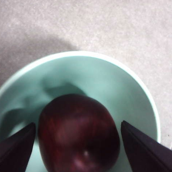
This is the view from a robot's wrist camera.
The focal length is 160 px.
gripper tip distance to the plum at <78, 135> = 1.2 in
